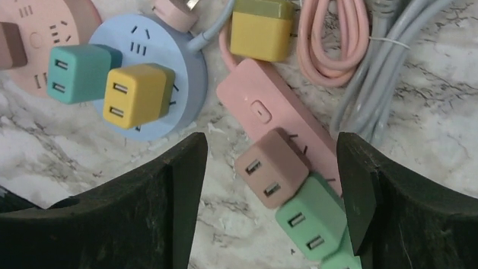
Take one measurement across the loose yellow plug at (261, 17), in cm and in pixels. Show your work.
True size ≈ 4.6 cm
Edge pixels: (232, 12), (293, 23)
Apparent size = √((293 − 232)² + (23 − 12)²) = 62 px
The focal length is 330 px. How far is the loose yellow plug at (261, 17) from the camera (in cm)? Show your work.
Depth = focal length × true size ÷ apparent size = 330 × 4.6 ÷ 62 = 24.5 cm
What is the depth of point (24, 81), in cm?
31.4
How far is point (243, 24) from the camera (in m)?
0.241
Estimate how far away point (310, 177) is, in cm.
22.7
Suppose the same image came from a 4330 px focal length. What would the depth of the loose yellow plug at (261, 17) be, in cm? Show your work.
Depth = focal length × true size ÷ apparent size = 4330 × 4.6 ÷ 62 = 321.3 cm
